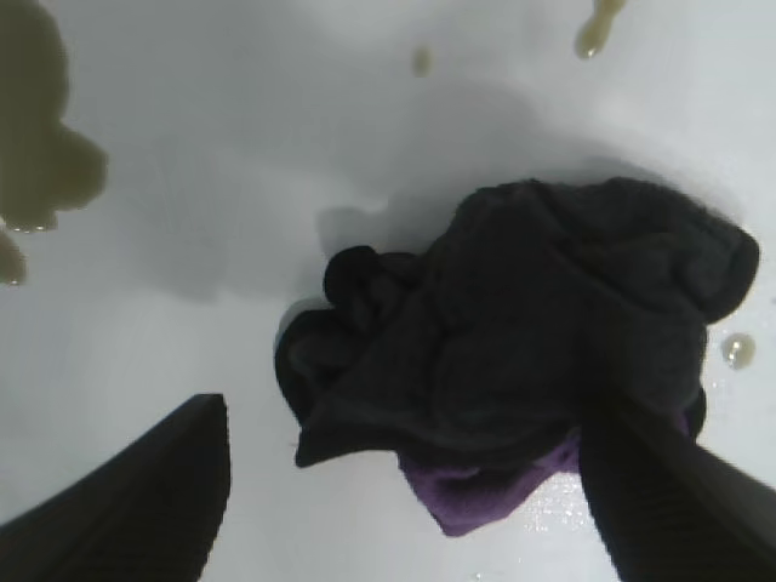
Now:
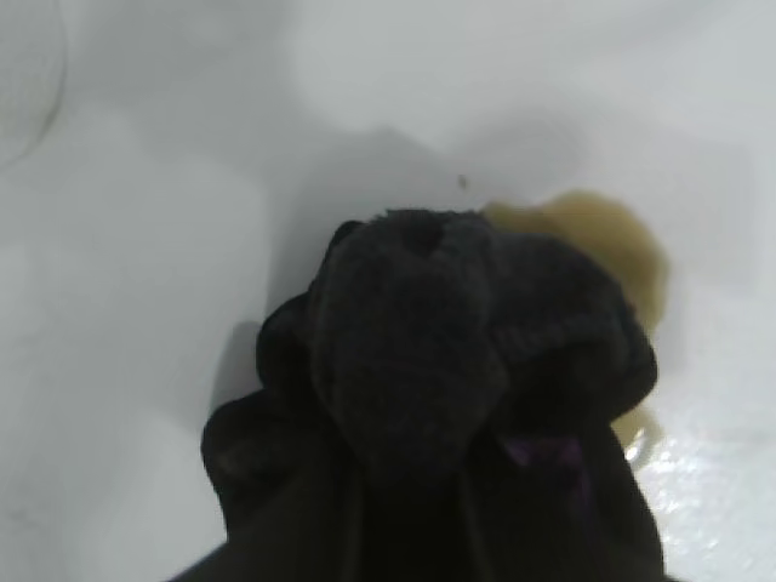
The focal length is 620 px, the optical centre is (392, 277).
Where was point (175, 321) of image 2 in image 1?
out of view
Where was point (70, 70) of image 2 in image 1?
out of view
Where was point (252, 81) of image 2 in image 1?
out of view
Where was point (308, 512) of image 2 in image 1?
on the gripper
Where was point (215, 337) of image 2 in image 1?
out of view
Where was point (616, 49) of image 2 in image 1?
out of view
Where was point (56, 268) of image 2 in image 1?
out of view
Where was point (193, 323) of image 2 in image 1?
out of view
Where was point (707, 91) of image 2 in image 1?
out of view
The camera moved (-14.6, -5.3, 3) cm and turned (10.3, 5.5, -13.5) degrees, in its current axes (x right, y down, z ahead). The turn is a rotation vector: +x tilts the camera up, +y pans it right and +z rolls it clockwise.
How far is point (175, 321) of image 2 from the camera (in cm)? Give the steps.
Same point in image 1: out of view, so can't triangulate
Depth by eye ≈ 14.4 cm
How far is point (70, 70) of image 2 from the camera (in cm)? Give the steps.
Same point in image 1: out of view, so can't triangulate
Depth by eye ≈ 13.8 cm
